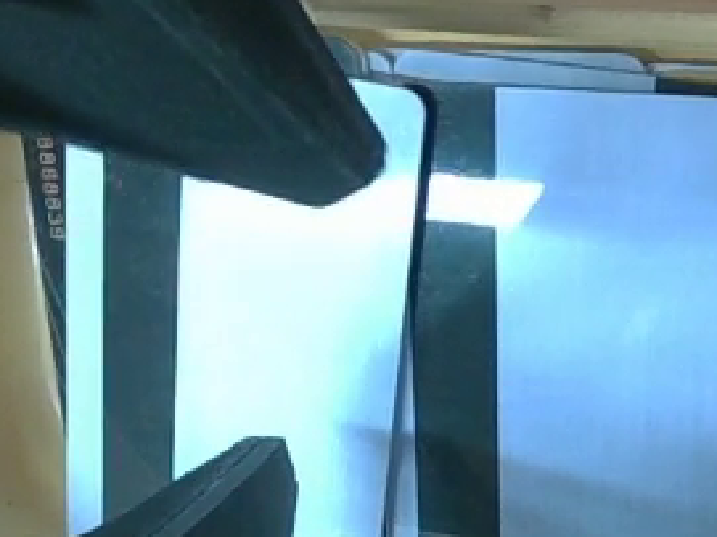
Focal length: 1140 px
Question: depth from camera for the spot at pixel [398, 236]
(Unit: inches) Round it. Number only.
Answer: 6

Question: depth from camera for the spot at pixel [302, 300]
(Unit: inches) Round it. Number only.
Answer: 6

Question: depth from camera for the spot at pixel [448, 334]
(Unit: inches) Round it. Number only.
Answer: 6

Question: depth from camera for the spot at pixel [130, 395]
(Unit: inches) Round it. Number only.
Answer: 7

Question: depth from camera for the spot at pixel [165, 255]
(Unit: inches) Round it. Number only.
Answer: 7

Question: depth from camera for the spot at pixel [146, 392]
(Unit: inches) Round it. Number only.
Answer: 7

